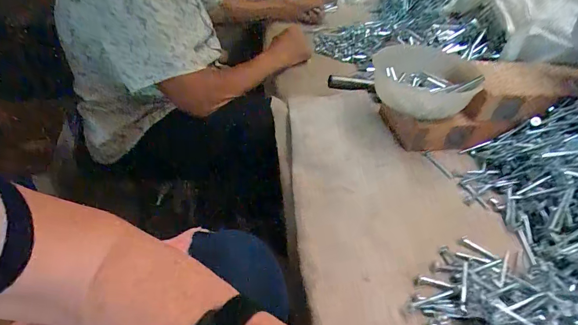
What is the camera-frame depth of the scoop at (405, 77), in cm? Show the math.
Edge pixels: (328, 86), (483, 76)
Physical span across the line of sight ≈ 25.2 cm
Apparent span = sqrt((483 - 328)^2 + (86 - 76)^2) = 155 px
Focal length ≈ 350 px
Distance from the camera = focal length * physical span / apparent span = 350 * 25.2 / 155 = 56.9 cm
